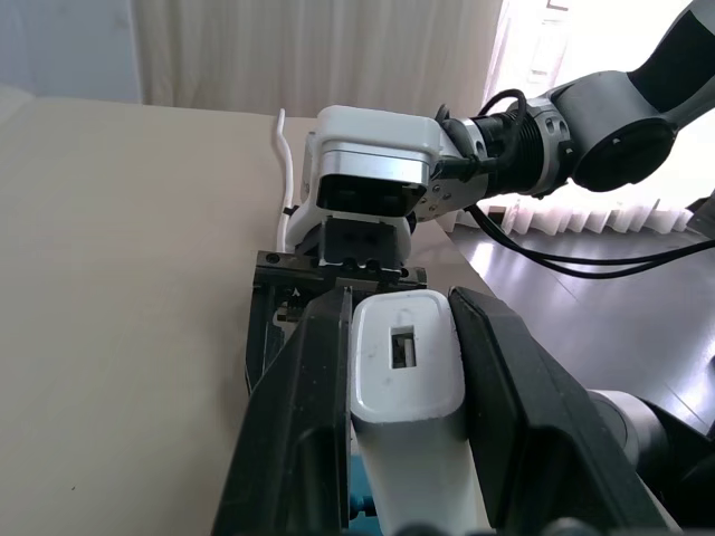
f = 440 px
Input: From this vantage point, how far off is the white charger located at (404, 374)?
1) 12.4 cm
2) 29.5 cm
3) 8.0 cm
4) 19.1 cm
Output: 3
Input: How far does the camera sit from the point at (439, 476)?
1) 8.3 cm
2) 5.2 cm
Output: 1
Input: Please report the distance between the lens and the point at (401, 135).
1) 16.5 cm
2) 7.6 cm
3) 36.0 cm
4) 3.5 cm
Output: 1
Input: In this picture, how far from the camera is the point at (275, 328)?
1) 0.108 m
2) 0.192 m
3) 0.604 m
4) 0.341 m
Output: 2
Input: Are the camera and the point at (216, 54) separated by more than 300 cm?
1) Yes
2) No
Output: 2
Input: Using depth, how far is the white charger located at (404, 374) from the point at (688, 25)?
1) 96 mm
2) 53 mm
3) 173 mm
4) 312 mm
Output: 4
